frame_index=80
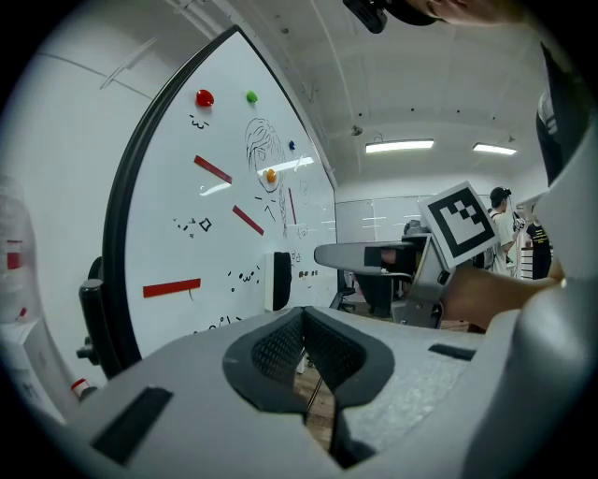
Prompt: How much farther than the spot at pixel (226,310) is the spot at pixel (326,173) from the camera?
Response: Approximately 75.4 cm

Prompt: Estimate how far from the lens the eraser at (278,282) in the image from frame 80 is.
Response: Approximately 25.3 cm

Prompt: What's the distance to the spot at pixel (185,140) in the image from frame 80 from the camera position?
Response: Approximately 12.0 cm

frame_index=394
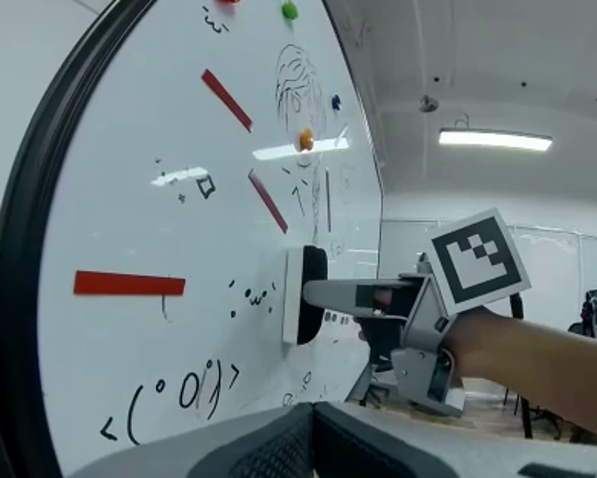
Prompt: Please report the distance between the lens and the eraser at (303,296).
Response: Approximately 22.5 cm

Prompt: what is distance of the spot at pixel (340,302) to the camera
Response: Approximately 19.4 cm

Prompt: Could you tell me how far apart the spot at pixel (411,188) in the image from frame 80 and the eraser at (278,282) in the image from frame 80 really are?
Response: Approximately 372.9 cm

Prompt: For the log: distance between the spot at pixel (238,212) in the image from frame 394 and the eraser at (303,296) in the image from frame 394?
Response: Approximately 10.3 cm

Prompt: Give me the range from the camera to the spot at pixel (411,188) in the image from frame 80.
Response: Approximately 263.9 cm

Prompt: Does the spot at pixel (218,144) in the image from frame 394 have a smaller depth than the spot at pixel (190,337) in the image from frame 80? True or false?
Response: False

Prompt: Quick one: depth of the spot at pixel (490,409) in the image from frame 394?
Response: Approximately 192.1 cm

